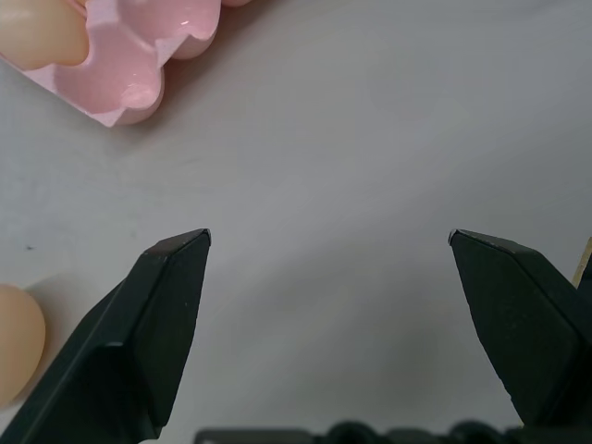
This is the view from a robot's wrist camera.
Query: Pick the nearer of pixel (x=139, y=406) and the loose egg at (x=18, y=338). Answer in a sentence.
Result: When pixel (x=139, y=406) and the loose egg at (x=18, y=338) are compared by distance to the camera, the closer is pixel (x=139, y=406).
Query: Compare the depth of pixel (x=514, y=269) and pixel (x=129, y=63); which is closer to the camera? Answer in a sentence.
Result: Of pixel (x=514, y=269) and pixel (x=129, y=63), the shallower in depth is pixel (x=514, y=269).
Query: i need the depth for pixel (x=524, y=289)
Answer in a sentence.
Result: The image puts pixel (x=524, y=289) at a depth of 0.072 meters.
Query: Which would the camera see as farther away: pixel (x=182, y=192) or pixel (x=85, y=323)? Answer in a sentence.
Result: Comparing how far pixel (x=182, y=192) and pixel (x=85, y=323) are from the camera, the farther is pixel (x=182, y=192).
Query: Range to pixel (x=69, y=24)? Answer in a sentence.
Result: The camera sees pixel (x=69, y=24) at a depth of 0.165 meters.
